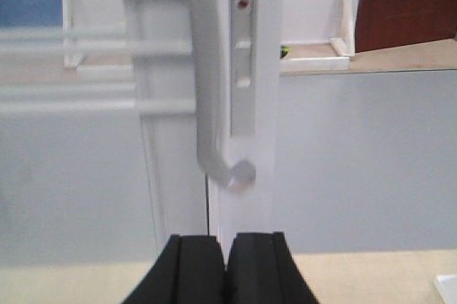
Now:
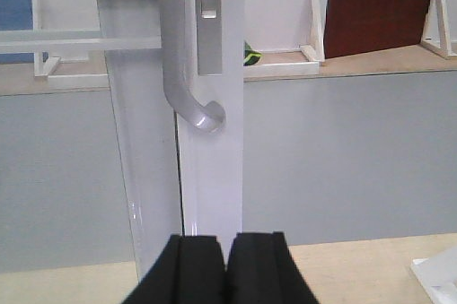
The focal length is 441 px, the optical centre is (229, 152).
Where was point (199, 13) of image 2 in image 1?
[234, 81]
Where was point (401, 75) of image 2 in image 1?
[434, 72]
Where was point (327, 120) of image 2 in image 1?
[354, 120]
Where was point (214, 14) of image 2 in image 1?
[248, 82]
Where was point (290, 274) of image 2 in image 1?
on the gripper
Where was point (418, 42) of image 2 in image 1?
[454, 36]
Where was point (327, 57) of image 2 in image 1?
[357, 51]
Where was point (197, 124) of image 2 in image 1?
[227, 185]
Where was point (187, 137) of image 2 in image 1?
[217, 190]
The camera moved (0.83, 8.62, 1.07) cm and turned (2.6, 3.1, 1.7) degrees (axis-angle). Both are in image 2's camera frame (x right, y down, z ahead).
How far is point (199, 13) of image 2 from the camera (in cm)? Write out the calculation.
In image 1: (234, 81)
Lens distortion: small
With the camera's turn undone = (234, 81) rotated by (-2.6, -3.1, -1.7) degrees = (208, 102)
Disparity in y = 102 - 13 = 89 px
Pixels from centre = 102 - 152 = -50 px
Depth = (focal length * move down - pixels from centre * move ahead) / disparity = (441 * 8.62 - (-50) * 1.07) / 89 = (3801.42 - (-53.5)) / 89 = 3854.92 / 89 = 43.3 cm
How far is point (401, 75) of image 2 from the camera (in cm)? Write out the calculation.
In image 1: (434, 72)
Lens distortion: small
With the camera's turn undone = (434, 72) rotated by (-2.6, -3.1, -1.7) degrees = (402, 89)
Disparity in y = 89 - 75 = 14 px
Pixels from centre = 89 - 152 = -63 px
Depth = (focal length * move down - pixels from centre * move ahead) / disparity = (441 * 8.62 - (-63) * 1.07) / 14 = (3801.42 - (-67.41)) / 14 = 3868.83 / 14 = 276.3 cm
